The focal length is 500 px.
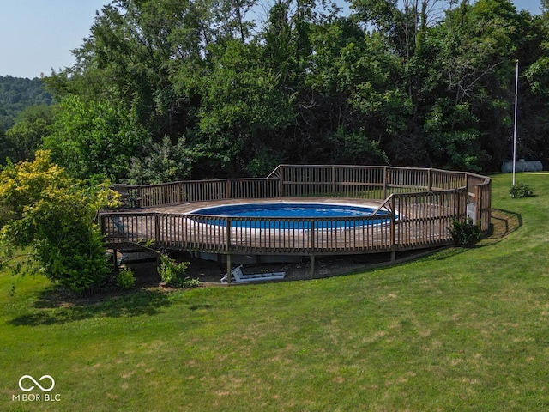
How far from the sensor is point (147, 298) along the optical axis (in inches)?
420

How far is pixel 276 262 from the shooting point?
41.8 feet

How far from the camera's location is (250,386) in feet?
21.7

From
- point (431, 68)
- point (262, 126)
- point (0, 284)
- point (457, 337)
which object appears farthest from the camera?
point (431, 68)

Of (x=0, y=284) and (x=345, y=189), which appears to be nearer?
(x=0, y=284)

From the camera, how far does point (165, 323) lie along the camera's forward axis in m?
9.13

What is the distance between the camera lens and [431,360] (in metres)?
6.88

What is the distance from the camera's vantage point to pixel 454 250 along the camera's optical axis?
12375 mm

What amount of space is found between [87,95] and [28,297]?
60.1ft

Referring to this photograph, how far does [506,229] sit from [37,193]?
1176 centimetres

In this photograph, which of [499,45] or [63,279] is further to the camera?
[499,45]

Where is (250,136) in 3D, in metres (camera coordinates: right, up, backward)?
(-1.19, 3.39, -24.38)

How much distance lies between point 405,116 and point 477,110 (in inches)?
177

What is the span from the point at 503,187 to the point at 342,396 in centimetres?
1869

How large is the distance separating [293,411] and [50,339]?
16.0 ft

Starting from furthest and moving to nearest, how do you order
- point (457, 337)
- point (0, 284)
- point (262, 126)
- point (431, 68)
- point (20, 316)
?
point (431, 68) > point (262, 126) > point (0, 284) > point (20, 316) > point (457, 337)

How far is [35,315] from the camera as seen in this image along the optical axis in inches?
391

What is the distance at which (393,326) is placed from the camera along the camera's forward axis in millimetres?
8086

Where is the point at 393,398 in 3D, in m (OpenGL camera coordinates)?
(1.43, -2.33, -6.07)

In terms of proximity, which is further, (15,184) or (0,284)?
(0,284)

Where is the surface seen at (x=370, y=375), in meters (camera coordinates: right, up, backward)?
(1.26, -2.24, -6.63)

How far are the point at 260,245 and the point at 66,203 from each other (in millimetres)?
4329

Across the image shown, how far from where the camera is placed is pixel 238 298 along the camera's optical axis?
414 inches
